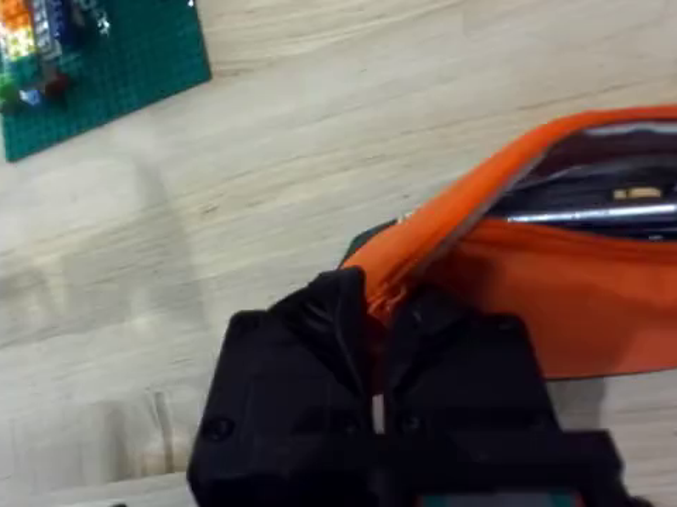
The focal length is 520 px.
### Which of the two, the point at x=672, y=462 or the point at x=64, y=310, is further from the camera?
The point at x=64, y=310 is the farther one.

### Quick one: depth of the point at x=157, y=431? Roughly is fine.
It's roughly 31 centimetres from the lens.

### I need to know if the point at x=223, y=242 is closer than 70 centimetres to the camera.
Yep

### Which object, the point at x=20, y=200 or the point at x=638, y=192, has more distance to the camera?
The point at x=20, y=200 lies farther out.

